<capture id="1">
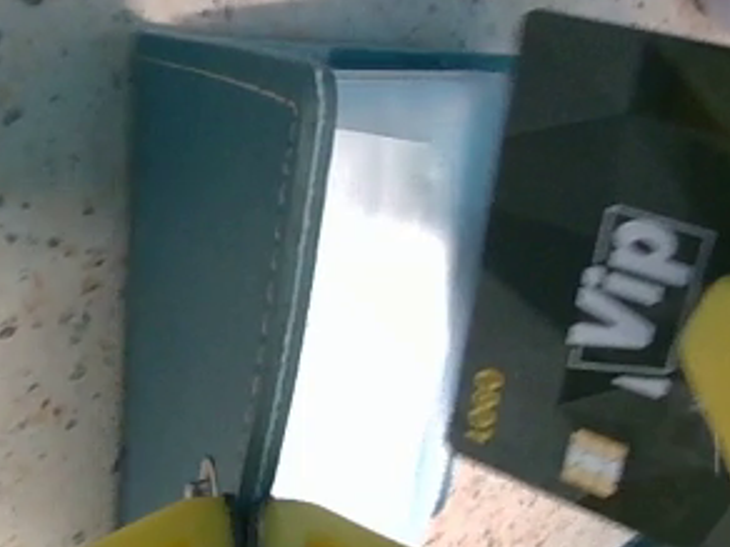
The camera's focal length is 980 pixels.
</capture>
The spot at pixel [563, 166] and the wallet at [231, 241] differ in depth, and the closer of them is the wallet at [231, 241].
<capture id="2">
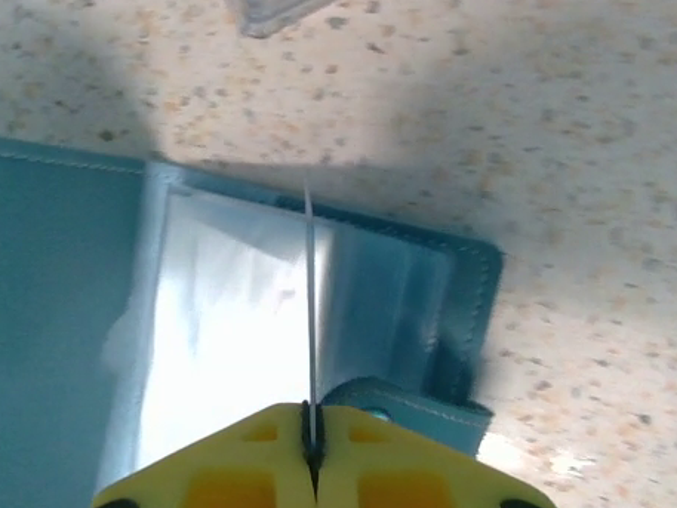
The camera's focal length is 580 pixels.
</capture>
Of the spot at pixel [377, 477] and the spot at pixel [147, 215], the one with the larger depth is the spot at pixel [147, 215].
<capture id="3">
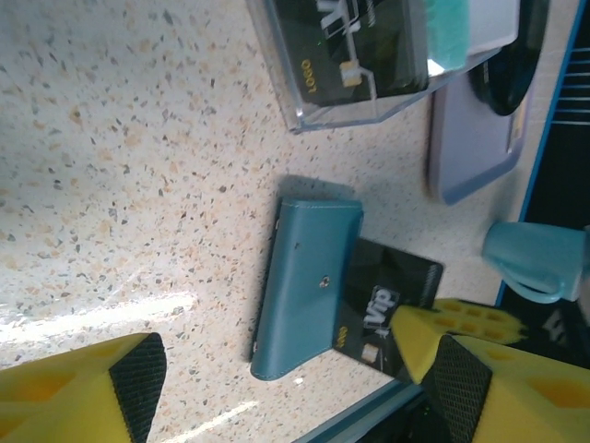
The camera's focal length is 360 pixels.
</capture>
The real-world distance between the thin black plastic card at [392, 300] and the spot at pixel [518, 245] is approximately 30.7 cm.
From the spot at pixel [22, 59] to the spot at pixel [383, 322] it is 21.3 cm.
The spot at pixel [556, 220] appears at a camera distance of 58.6 cm.
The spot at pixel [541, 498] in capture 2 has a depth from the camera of 6.7 cm.
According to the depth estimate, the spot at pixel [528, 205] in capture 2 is 14.7 cm from the camera.
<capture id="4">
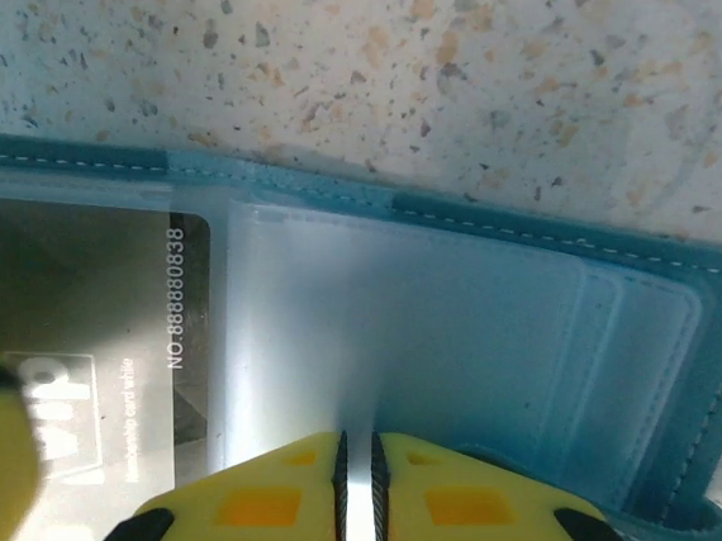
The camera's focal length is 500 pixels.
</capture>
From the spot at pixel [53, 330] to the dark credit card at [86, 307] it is 0.8 cm.
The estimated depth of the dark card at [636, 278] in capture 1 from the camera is 15.8 cm.
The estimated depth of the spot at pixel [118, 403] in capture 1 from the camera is 15.5 cm.
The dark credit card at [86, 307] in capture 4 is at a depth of 8.4 cm.
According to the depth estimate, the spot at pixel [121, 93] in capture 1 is 13.6 cm from the camera.
